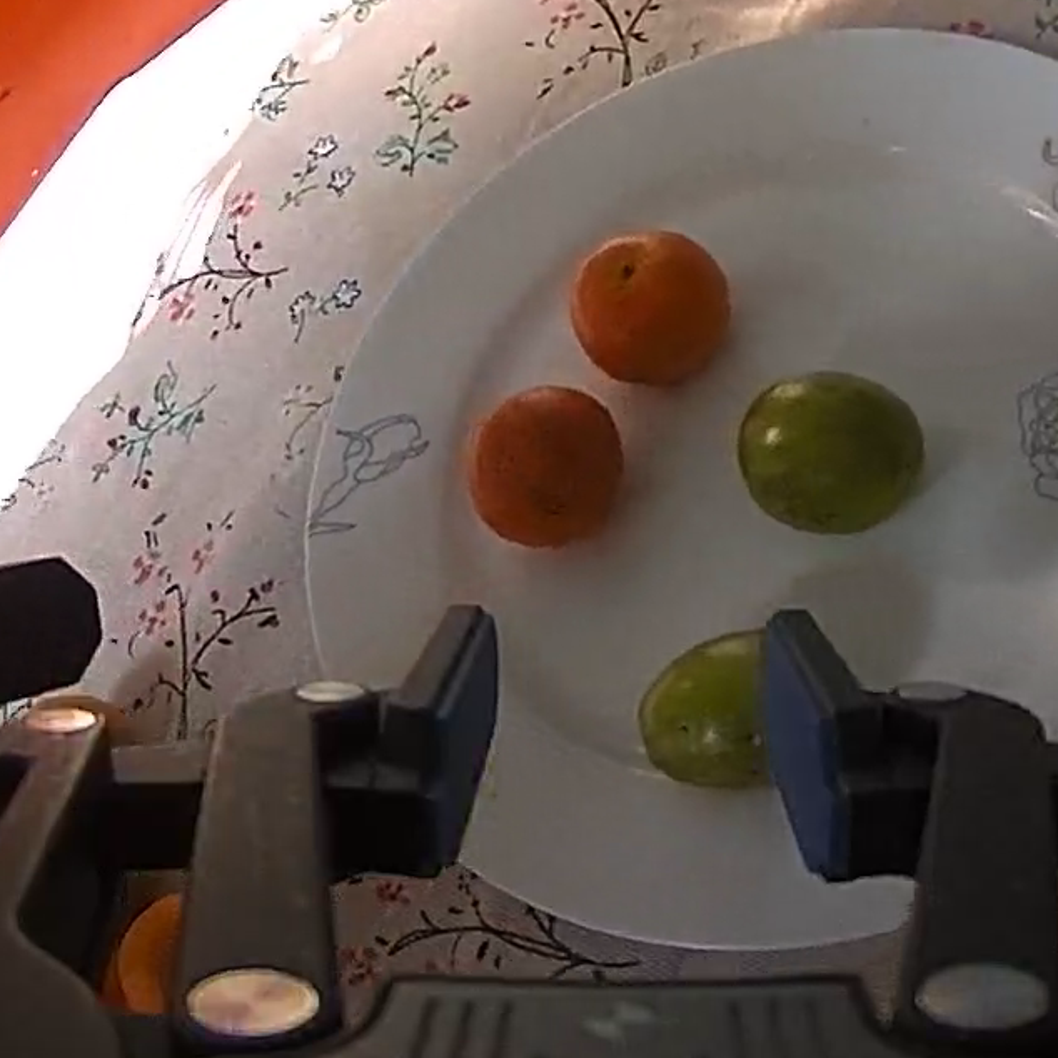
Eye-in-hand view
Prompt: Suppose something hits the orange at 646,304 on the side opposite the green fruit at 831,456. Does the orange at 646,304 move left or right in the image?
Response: Right.

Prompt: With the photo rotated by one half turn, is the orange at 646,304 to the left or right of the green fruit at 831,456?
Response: Right.

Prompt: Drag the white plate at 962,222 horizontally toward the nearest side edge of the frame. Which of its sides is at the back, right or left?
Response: Left.

